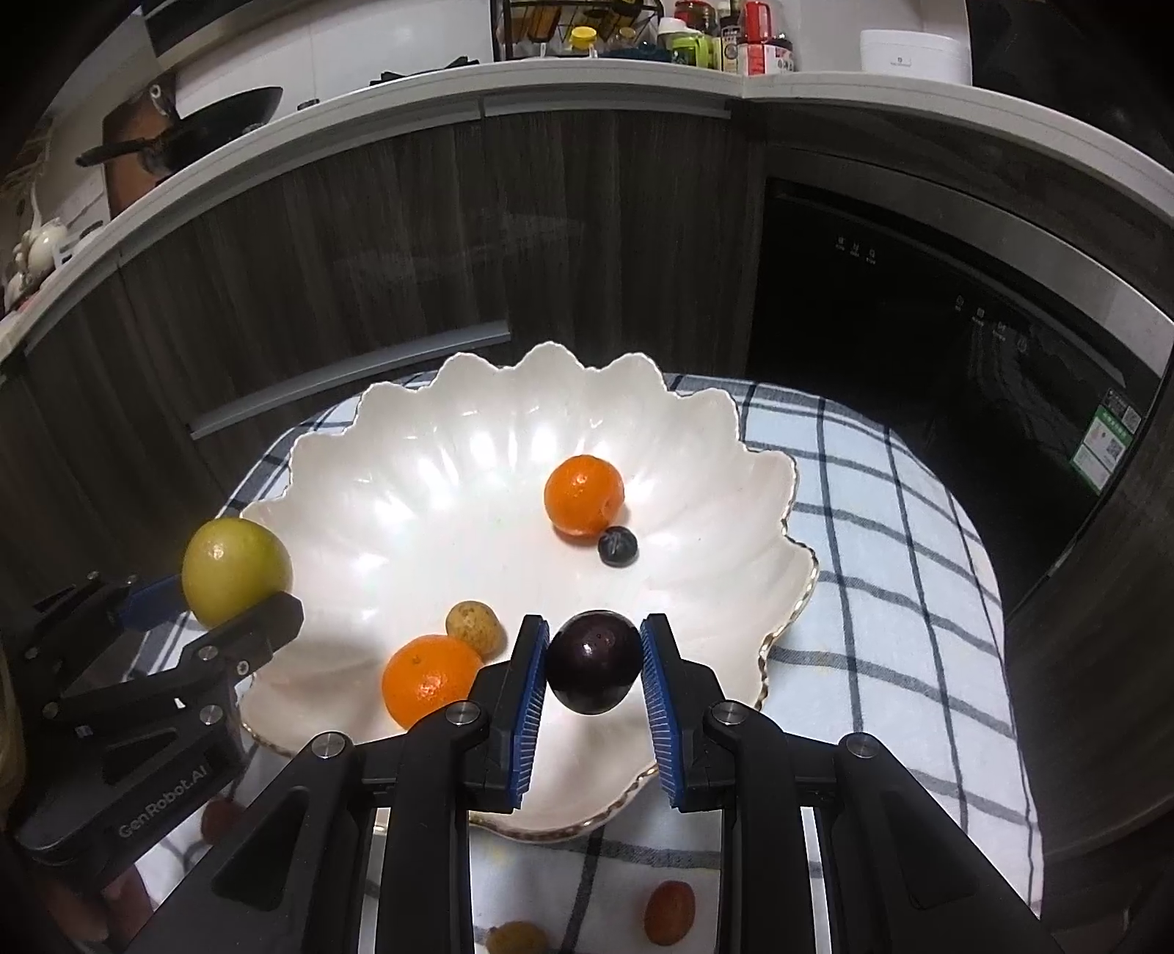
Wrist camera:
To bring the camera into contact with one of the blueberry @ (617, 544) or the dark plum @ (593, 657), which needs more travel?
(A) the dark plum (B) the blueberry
(B)
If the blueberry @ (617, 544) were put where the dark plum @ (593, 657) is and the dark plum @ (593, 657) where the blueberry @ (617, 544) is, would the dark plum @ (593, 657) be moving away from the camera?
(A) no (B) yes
(B)
